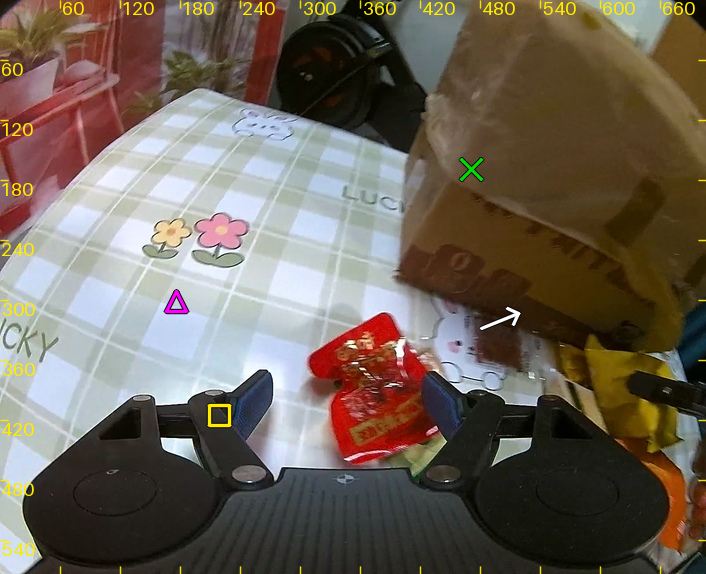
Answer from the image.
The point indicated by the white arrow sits 25.2 cm from the camera.
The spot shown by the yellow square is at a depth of 8.3 cm.
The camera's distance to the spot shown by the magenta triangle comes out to 19.3 cm.
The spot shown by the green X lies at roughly 16.9 cm from the camera.
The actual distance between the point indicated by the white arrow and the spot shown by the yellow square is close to 24.6 cm.
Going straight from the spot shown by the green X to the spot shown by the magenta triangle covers 19.9 cm.
